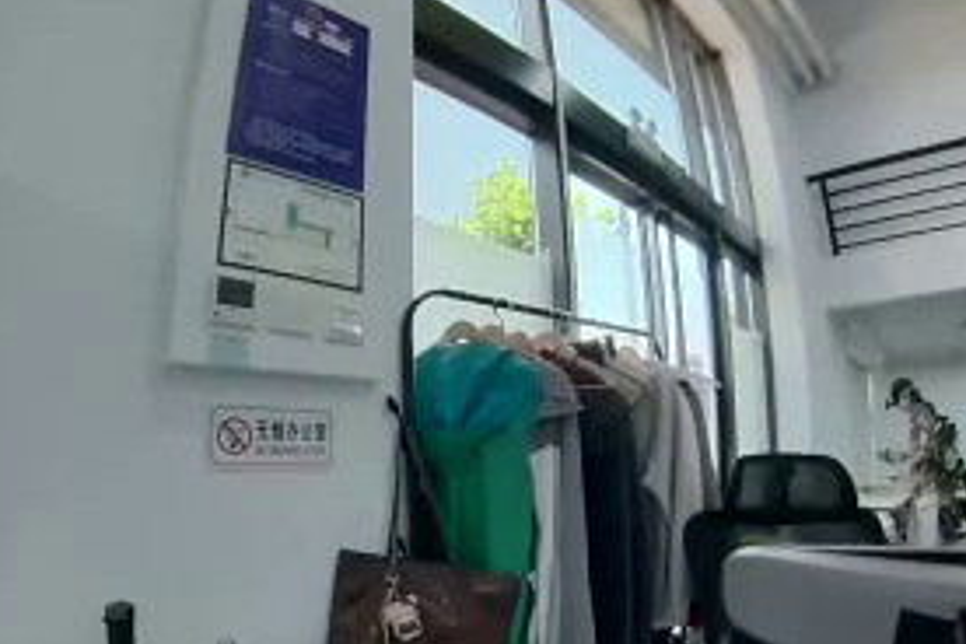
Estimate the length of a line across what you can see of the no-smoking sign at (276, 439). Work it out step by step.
True size ≈ 22.8 cm
Edge pixels: (211, 439), (330, 439)
Apparent size = 330 − 211 = 119 px
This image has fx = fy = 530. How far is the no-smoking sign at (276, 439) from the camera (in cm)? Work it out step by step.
Depth = focal length × true size ÷ apparent size = 530 × 22.8 ÷ 119 = 101.5 cm
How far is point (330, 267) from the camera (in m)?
1.020
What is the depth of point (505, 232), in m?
1.953
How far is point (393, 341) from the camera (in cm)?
110.5
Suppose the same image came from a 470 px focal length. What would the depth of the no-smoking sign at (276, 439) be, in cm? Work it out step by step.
Depth = focal length × true size ÷ apparent size = 470 × 22.8 ÷ 119 = 90.1 cm
